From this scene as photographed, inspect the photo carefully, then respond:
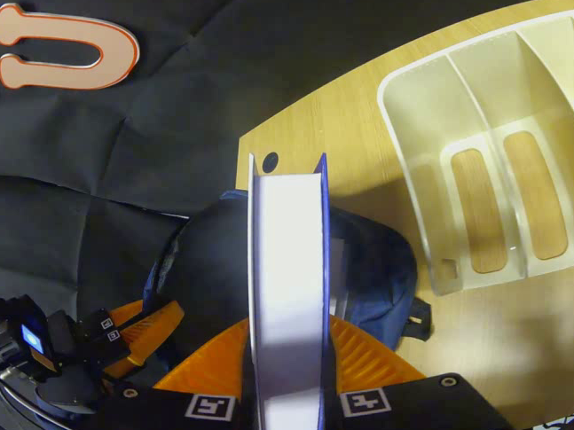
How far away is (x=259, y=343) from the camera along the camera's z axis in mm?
118

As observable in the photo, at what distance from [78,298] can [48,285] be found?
0.377ft

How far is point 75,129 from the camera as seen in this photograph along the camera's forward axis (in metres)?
0.538

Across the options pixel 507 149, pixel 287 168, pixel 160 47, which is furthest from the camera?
pixel 287 168

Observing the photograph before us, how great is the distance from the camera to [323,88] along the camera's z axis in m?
0.583

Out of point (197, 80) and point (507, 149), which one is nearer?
point (507, 149)

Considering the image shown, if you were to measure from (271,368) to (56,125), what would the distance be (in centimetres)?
75.4

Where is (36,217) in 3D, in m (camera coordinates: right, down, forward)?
(-0.713, 0.021, 0.580)

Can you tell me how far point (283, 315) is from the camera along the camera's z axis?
121 millimetres

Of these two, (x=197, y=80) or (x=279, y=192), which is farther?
(x=197, y=80)

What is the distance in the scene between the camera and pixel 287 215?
0.126 meters

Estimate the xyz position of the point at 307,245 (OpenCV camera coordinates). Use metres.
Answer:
(0.009, 0.015, 0.125)

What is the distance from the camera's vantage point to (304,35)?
0.393 m

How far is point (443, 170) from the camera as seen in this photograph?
0.360 m

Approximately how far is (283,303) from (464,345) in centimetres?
36.3

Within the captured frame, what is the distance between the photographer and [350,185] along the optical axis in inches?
20.05

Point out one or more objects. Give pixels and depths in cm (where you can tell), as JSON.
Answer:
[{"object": "cream bookshelf", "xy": [541, 141]}, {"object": "book", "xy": [288, 274], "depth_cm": 12.3}]

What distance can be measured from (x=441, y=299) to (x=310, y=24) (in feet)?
1.717
